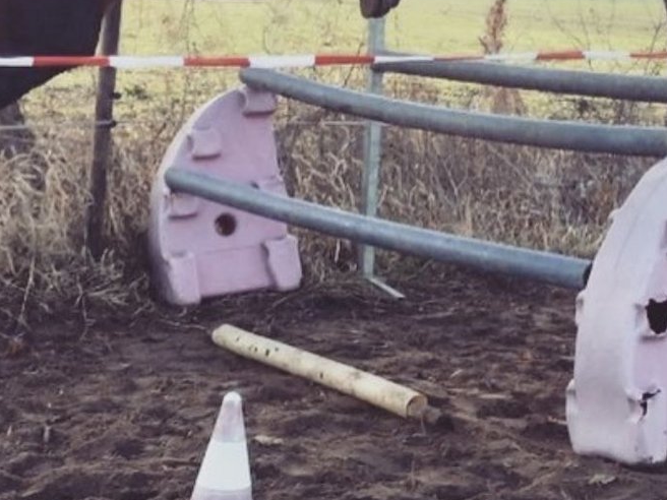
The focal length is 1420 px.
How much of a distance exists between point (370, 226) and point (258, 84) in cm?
165

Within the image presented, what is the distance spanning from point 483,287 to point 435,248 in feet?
6.92

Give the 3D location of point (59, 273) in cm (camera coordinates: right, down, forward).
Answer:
(-109, 9, 568)

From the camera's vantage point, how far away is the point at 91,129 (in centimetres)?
638

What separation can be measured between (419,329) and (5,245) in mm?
1696

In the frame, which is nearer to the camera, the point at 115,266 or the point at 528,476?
the point at 528,476

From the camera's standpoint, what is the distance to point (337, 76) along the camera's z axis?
23.5 feet

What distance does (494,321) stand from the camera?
563cm

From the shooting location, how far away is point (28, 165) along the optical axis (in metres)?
6.24

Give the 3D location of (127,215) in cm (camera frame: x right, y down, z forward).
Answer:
(-89, -15, 620)

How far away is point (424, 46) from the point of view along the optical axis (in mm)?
8300

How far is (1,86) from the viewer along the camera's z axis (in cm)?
441

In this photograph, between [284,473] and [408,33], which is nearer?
[284,473]

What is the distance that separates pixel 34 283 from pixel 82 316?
311mm

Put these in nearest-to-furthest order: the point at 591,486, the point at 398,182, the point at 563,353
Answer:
the point at 591,486
the point at 563,353
the point at 398,182

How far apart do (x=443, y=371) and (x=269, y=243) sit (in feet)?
4.54

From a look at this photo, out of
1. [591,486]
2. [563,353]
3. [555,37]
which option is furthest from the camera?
[555,37]

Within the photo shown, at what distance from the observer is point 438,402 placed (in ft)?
14.6

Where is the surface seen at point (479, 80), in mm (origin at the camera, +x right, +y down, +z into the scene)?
(531, -616, 5132)

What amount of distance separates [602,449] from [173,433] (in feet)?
4.00

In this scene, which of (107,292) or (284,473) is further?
(107,292)

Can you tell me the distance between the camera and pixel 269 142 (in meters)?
6.04

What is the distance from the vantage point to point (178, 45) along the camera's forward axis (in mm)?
7320
